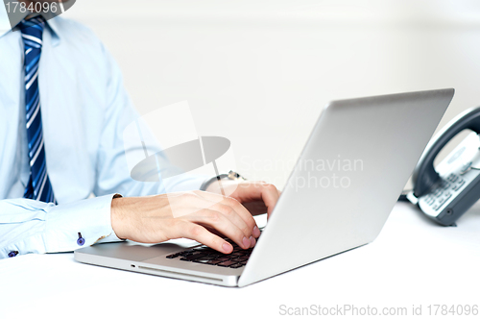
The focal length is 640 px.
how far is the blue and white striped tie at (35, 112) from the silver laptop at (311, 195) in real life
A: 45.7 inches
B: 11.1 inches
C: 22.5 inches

C: 22.5 inches

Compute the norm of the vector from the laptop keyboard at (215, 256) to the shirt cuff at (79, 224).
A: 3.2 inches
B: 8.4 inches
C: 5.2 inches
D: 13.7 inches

B: 8.4 inches

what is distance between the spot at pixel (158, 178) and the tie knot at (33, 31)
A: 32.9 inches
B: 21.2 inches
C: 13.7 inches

C: 13.7 inches

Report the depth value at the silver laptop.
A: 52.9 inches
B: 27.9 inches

B: 27.9 inches

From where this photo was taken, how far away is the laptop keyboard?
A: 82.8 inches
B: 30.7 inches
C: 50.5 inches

B: 30.7 inches

